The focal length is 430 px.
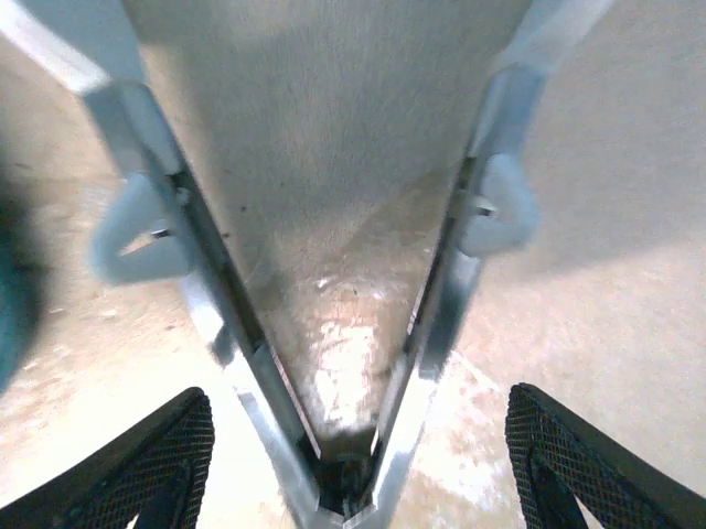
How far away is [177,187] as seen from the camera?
0.298 feet

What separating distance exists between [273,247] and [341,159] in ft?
0.097

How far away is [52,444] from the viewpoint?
0.127m

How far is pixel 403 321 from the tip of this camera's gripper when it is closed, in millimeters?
34

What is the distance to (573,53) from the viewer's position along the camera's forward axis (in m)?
0.108

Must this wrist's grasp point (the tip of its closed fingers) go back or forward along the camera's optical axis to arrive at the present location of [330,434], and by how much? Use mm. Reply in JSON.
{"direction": "forward", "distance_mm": 36}

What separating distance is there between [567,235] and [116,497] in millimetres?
118

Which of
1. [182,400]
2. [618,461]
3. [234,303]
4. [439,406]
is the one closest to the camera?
[618,461]

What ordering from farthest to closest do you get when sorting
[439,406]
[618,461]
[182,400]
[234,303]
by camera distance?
[439,406], [234,303], [182,400], [618,461]

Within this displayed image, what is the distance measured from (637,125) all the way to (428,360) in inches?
3.28

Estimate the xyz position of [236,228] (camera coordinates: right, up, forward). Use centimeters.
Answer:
(-3.1, 0.9, 11.4)

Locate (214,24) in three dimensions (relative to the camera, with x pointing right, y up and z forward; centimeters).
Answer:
(-3.3, 5.6, 10.2)

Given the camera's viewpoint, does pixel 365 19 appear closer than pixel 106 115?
No

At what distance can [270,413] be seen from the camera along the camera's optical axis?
10.7cm

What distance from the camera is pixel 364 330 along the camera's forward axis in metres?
0.123

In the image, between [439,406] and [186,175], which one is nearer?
[186,175]

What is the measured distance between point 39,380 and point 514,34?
0.158 m

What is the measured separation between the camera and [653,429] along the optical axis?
138mm

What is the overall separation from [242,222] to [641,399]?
133 millimetres

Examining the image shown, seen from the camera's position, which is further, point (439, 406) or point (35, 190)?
point (439, 406)

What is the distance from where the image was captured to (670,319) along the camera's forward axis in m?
0.128

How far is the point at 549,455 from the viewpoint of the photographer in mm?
76

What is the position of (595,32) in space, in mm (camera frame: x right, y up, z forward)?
(60, 57, 107)

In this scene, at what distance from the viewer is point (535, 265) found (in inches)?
4.78

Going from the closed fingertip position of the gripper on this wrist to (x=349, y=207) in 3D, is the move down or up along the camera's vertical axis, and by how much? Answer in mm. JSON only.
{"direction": "up", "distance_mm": 47}

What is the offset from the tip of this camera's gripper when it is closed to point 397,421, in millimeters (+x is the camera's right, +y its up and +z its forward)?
(10, -9, 16)
